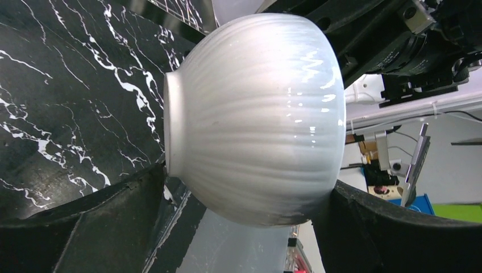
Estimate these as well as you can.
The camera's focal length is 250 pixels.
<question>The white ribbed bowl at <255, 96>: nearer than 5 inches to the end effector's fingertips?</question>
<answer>Yes</answer>
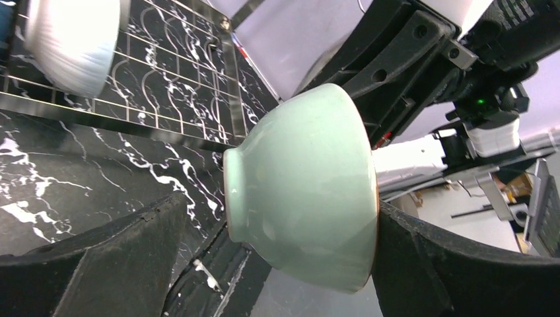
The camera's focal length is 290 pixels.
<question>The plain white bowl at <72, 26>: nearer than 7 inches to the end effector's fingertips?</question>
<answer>No</answer>
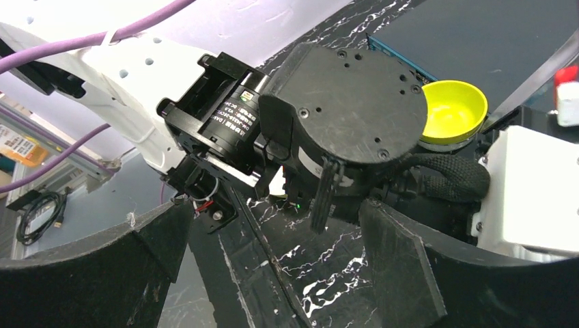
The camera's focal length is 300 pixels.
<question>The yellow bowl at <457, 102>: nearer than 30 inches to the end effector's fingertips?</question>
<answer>Yes</answer>
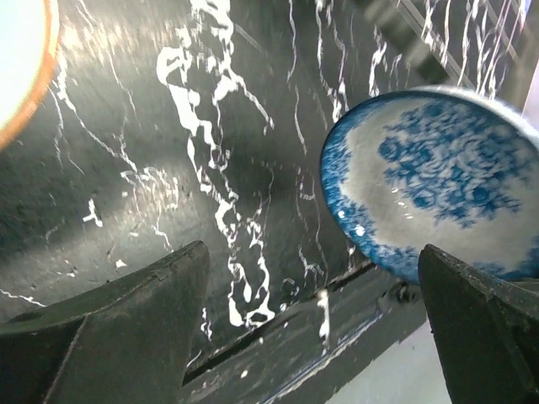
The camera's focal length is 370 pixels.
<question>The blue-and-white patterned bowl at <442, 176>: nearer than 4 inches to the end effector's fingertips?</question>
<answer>Yes</answer>
